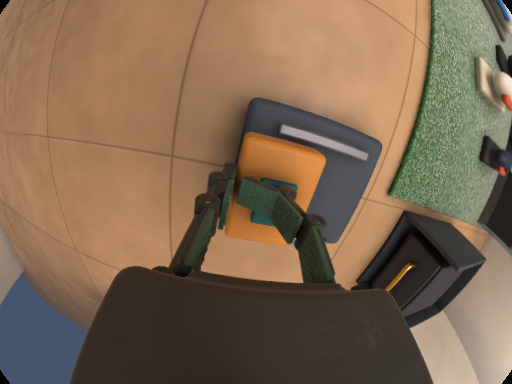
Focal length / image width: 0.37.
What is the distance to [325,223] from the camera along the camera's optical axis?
0.387 ft

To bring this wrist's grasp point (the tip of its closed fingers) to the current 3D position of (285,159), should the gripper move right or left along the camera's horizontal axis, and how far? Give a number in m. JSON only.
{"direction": "right", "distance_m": 0.030}

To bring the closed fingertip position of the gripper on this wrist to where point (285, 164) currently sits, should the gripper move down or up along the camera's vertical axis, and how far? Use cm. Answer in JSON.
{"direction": "up", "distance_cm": 2.0}

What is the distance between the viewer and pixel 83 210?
0.280 m

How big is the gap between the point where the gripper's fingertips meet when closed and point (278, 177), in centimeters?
2.6

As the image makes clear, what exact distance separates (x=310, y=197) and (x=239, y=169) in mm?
75

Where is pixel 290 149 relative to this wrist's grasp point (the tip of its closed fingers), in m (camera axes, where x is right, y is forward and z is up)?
(0.034, -0.012, 0.033)

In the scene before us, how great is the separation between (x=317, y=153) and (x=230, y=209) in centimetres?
10.0

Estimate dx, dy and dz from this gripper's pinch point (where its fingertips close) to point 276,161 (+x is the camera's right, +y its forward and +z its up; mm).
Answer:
(22, -8, 23)

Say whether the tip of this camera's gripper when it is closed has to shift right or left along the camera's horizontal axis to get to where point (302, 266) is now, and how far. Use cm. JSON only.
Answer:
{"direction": "right", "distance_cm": 3.3}

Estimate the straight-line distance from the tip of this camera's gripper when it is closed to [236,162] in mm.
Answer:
50

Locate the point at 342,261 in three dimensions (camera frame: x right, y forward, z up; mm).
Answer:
(188, 360, -151)

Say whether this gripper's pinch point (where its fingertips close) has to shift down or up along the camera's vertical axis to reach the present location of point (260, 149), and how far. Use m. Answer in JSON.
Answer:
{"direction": "up", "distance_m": 0.032}

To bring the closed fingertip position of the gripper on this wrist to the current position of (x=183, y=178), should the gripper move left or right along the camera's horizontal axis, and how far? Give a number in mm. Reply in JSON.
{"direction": "left", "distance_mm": 102}

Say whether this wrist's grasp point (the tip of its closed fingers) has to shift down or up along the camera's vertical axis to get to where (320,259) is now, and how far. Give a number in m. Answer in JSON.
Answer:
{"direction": "down", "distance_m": 0.038}

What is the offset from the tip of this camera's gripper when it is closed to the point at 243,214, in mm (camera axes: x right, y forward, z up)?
(-8, 15, -26)

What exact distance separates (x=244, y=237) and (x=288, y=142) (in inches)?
4.28

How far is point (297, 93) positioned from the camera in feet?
0.702

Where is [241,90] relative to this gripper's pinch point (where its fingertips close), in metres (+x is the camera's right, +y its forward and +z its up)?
(-0.014, 0.041, 0.123)

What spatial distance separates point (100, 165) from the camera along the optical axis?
9.51 inches
